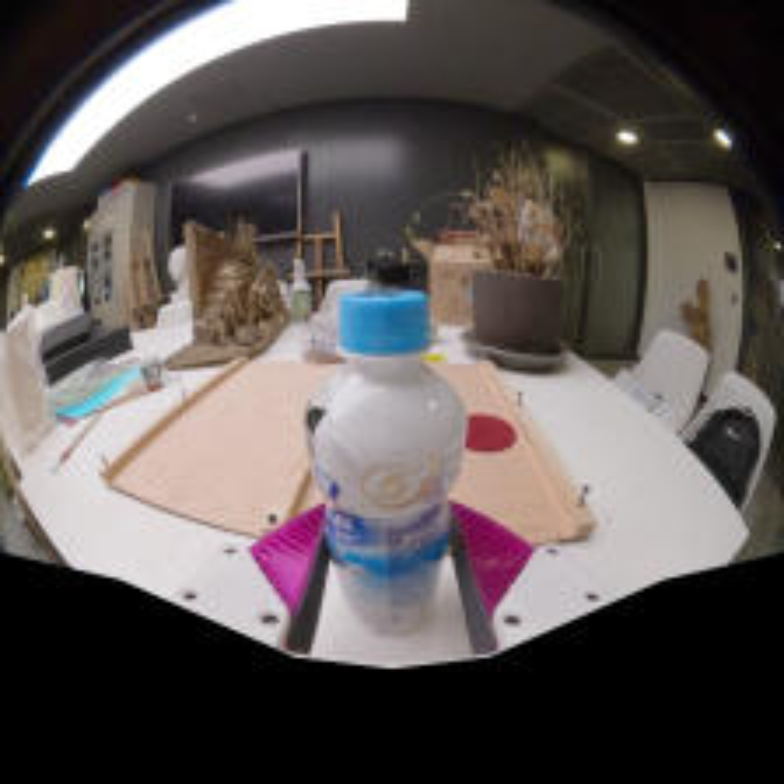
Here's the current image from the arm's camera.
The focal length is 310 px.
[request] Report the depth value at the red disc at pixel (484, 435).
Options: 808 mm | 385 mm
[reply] 385 mm
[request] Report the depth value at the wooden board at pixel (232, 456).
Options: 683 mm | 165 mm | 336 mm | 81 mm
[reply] 336 mm
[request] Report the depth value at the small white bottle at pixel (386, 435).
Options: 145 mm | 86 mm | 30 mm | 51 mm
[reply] 86 mm
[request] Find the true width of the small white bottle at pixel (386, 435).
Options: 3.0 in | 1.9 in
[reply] 1.9 in
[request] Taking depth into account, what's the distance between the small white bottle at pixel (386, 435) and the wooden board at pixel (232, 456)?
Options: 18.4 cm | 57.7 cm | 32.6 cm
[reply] 32.6 cm
